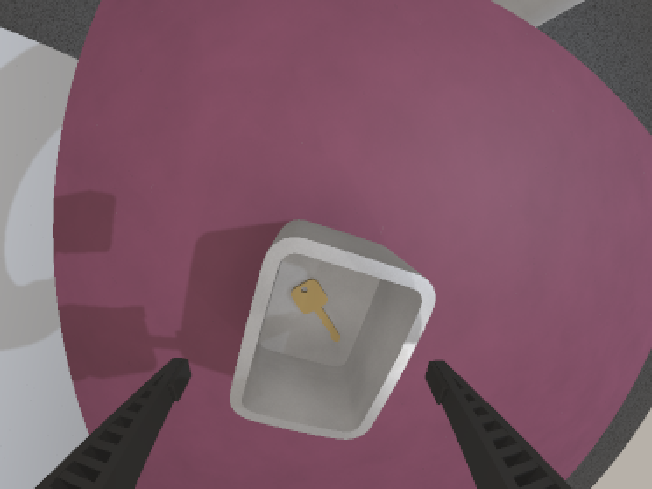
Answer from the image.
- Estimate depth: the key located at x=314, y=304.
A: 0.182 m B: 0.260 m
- A
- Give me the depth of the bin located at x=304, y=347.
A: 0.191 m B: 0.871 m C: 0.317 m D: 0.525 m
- A
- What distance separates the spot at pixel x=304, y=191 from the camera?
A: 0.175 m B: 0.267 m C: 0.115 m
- A
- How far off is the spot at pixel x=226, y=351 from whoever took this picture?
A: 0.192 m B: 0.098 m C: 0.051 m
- A
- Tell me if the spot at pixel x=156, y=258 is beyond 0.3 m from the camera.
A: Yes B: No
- B
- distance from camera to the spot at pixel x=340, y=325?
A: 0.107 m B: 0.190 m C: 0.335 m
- B
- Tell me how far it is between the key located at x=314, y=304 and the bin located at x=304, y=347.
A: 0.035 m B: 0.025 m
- A
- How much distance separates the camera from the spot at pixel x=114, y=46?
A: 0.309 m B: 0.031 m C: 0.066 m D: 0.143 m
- D
